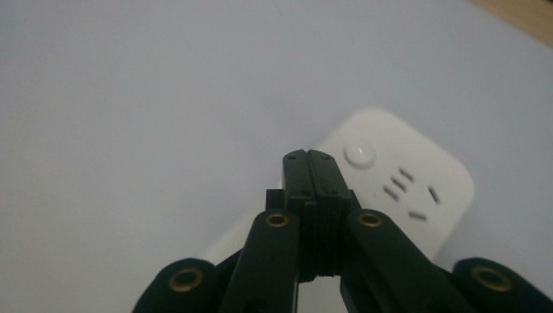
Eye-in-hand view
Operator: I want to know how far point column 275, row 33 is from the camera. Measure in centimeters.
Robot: 22.0 centimeters
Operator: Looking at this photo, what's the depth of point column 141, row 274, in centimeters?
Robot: 13.6 centimeters
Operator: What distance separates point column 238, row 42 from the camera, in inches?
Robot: 8.4 inches
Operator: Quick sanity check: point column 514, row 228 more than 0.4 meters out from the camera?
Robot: nope
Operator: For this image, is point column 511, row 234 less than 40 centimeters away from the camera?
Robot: yep
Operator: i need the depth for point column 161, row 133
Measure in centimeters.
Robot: 17.4 centimeters
